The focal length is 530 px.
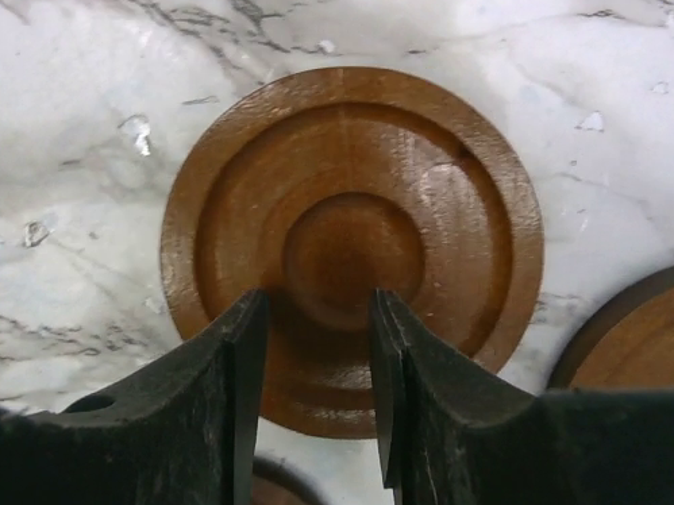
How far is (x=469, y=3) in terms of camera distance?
14.4cm

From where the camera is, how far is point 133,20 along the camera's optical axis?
14.6 cm

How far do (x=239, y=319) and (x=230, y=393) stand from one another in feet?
0.079

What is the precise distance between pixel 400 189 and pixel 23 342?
128 millimetres

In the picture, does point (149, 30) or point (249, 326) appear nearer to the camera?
point (249, 326)

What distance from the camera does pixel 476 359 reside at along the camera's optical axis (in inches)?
6.20

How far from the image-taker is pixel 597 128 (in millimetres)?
152

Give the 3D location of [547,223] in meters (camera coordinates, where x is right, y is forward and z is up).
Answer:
(0.063, 0.159, 0.009)

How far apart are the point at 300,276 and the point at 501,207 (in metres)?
0.061

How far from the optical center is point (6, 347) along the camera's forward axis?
170 millimetres

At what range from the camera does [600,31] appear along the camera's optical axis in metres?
0.146

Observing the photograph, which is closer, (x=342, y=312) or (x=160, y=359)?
(x=160, y=359)

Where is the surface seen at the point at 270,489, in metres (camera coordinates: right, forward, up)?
(-0.021, 0.174, -0.077)

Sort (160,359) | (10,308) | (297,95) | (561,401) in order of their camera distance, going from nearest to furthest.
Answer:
(561,401) → (160,359) → (297,95) → (10,308)

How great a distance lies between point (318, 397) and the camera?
16.7cm

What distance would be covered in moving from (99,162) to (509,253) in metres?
0.123

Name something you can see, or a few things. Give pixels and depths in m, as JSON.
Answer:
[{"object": "brown ringed wooden coaster", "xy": [353, 165], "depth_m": 0.149}, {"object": "white marble counter", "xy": [43, 84], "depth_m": 0.150}]

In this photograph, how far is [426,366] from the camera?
0.090m
